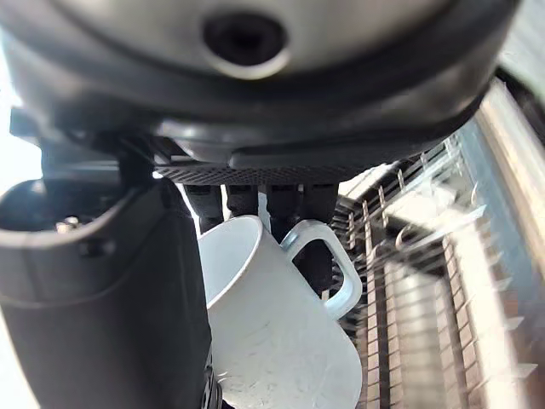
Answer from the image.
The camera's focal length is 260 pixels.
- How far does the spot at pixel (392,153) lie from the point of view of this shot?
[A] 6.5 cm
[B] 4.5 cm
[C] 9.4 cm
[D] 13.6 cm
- A
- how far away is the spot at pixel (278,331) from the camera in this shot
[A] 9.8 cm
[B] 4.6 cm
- A
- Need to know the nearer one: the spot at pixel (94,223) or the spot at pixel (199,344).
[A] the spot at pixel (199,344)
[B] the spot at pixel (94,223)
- B
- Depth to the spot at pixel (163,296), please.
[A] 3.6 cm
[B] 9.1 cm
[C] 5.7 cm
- C
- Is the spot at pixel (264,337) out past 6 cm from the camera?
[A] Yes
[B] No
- A
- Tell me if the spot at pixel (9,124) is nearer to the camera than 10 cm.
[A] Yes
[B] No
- A
